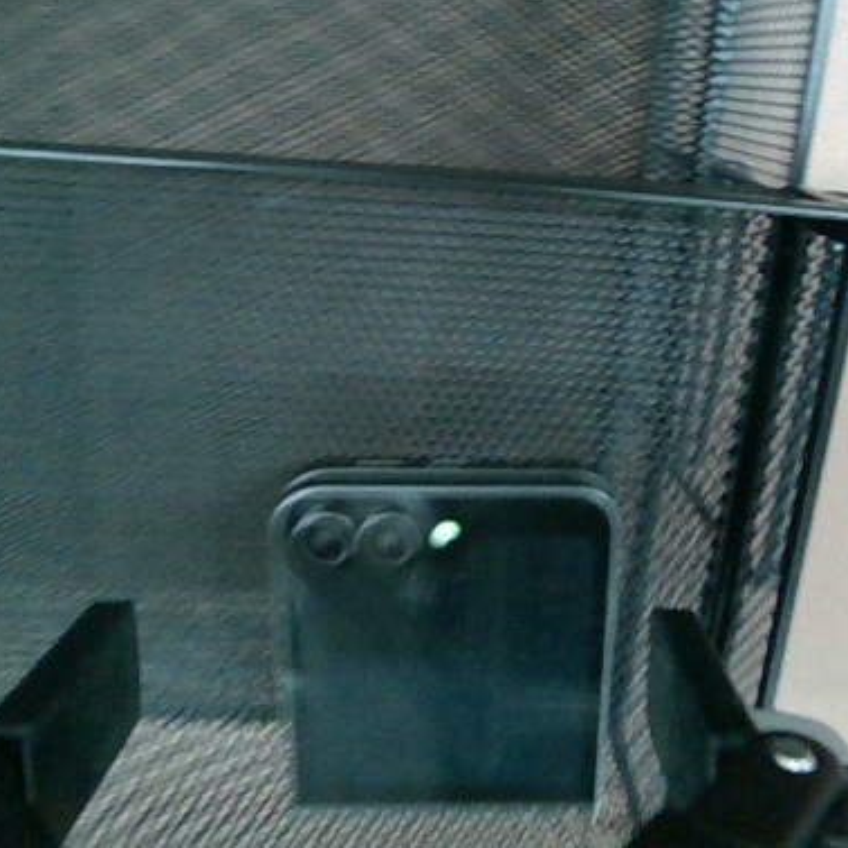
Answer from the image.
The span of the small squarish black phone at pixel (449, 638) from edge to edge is 7.3 cm.
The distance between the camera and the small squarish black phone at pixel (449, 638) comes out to 18.7 cm.
